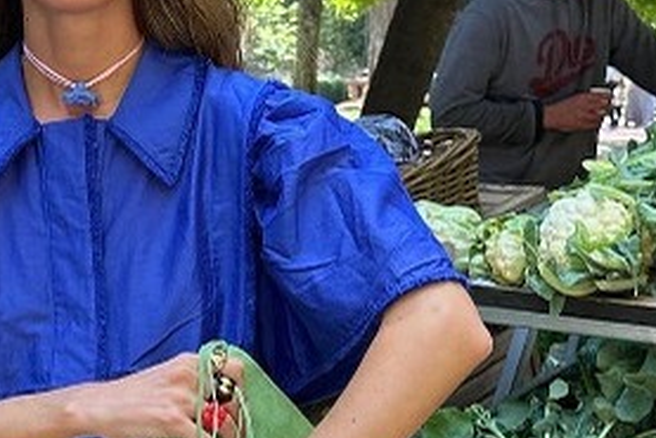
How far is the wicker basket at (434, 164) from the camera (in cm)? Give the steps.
Edges: (398, 167), (478, 167)
True size ≈ 18.0 cm
Size in the image = 478 - 398 = 80 px
Focal length ≈ 1830 px
Distance from the camera = focal length × true size / size in the image = 1830 × 18.0 / 80 = 411.8 cm
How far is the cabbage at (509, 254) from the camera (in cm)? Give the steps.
Edges: (511, 214), (510, 287)
True size ≈ 13.7 cm
Size in the image = √((511 - 510)² + (287 - 214)²) = 73 px
Distance from the camera = focal length × true size / size in the image = 1830 × 13.7 / 73 = 343.4 cm
